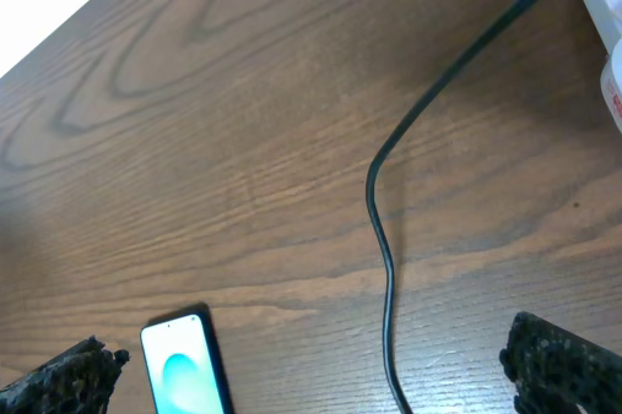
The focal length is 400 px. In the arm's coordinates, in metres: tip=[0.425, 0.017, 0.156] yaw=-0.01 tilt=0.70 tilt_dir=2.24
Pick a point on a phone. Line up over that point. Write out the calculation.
Phone: at (190, 391)
Where the gripper would land: (422, 299)
Offset right in the image ≈ -0.179 m
Offset up in the image ≈ -0.082 m
Image right, in the arm's axes = (cos(yaw), sin(yaw)) = (cos(-0.01), sin(-0.01)) = (1.000, -0.010)
Image up, in the arm's axes = (-sin(yaw), cos(yaw)) = (0.010, 1.000)
Move = offset right × image right + offset up × image up = -0.179 × (1.000, -0.010) + (-0.082) × (0.010, 1.000) = (-0.180, -0.080) m
New position = tip + move = (0.425, 0.017) + (-0.180, -0.080) = (0.245, -0.063) m
Distance to move = √((-0.180)² + (-0.080)²) = 0.197 m
Already lined up (within 0.02 m)? 0.197 ≥ 0.02, so no
